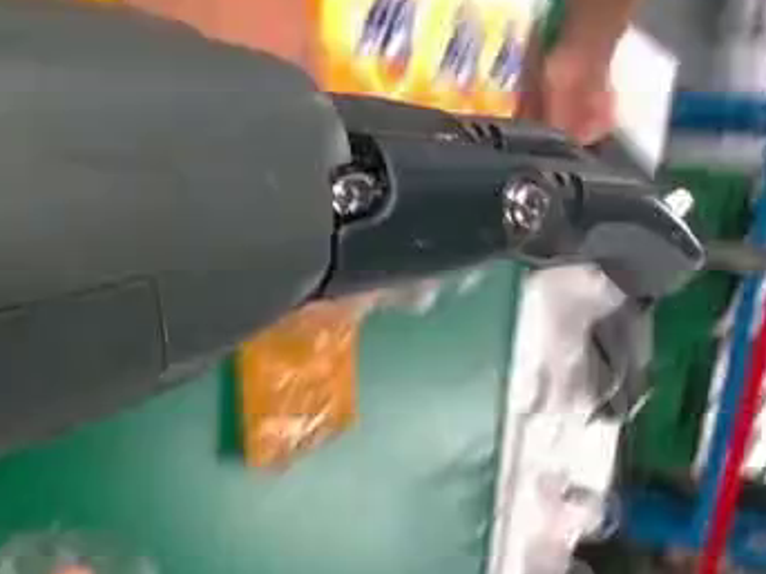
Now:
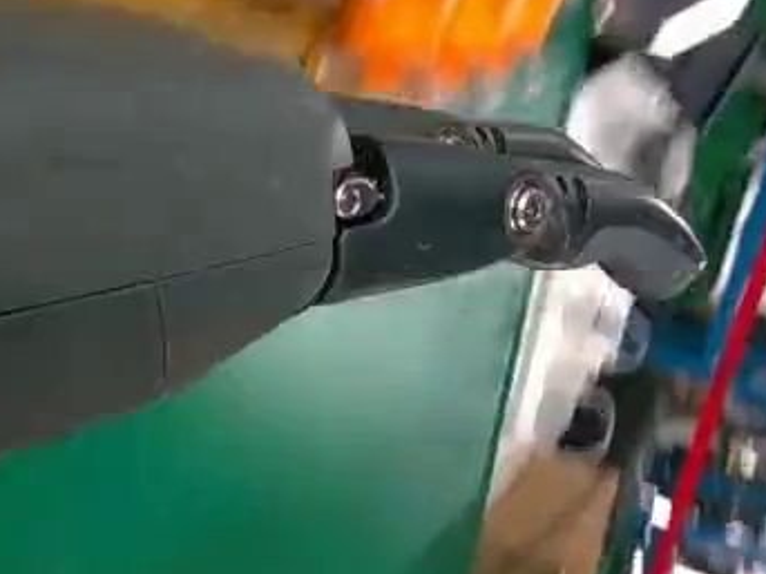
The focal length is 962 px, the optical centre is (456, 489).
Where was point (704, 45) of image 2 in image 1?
hidden
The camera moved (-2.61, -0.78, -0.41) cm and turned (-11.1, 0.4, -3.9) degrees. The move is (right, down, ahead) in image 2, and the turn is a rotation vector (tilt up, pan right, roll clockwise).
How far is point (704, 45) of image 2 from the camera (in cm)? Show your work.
Match in image 1: hidden, so can't triangulate
Depth by eye ≈ 85.9 cm
